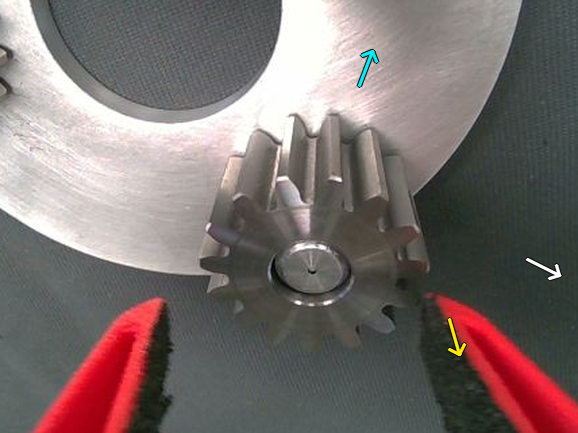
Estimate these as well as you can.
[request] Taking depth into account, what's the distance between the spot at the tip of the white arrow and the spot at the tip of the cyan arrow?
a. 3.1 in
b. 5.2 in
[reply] a
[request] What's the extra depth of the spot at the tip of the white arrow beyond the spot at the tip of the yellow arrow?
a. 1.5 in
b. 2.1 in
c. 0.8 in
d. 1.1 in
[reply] b
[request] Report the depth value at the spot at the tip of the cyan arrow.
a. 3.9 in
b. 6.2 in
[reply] a
